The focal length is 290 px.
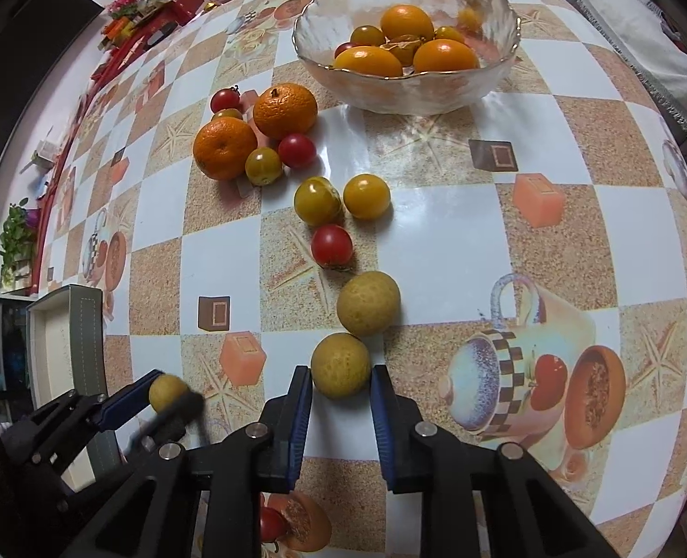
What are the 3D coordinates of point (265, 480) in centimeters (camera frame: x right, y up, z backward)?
(-2.0, -5.1, -5.9)

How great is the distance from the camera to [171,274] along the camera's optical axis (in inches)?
6.67

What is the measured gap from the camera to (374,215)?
128 millimetres

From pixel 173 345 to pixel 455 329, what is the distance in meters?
0.165

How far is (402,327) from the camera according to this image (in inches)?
4.98

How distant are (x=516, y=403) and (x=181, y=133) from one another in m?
0.291

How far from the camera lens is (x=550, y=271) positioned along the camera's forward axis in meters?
0.111

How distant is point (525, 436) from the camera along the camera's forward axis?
10.1cm

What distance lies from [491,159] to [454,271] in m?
0.064

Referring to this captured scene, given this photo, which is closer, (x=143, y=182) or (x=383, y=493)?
(x=383, y=493)

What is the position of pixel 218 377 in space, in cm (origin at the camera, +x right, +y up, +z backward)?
(-7.2, -5.5, -14.8)

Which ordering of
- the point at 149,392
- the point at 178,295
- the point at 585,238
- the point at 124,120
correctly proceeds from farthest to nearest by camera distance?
1. the point at 124,120
2. the point at 178,295
3. the point at 149,392
4. the point at 585,238

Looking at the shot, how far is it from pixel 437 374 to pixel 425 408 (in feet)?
0.054

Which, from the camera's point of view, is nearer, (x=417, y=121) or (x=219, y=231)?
(x=417, y=121)

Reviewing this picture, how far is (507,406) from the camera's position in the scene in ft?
0.351

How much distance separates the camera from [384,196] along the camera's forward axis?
0.124 meters

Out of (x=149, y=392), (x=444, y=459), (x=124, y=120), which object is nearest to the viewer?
(x=444, y=459)

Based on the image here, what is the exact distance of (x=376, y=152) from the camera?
144mm

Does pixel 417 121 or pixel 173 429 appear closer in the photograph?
pixel 173 429

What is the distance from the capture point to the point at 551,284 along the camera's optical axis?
0.110 m

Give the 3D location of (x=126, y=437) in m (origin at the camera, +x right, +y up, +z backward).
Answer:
(-0.187, -0.131, -0.168)

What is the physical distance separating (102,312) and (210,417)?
0.506 ft

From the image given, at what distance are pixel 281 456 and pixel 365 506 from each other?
0.090 meters
